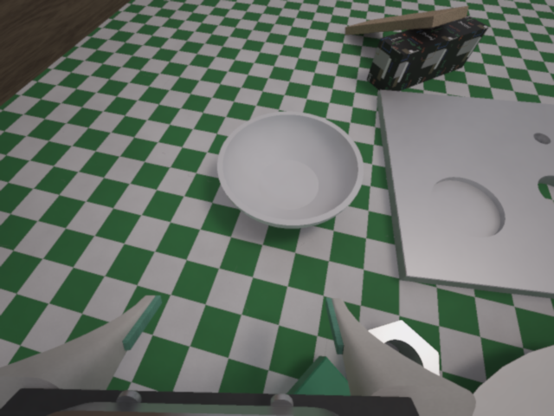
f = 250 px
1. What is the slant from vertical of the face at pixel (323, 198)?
55 deg
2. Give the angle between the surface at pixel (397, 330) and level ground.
0 deg
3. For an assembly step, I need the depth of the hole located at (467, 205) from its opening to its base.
5 millimetres
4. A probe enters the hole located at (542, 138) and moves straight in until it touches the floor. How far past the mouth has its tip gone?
6 millimetres
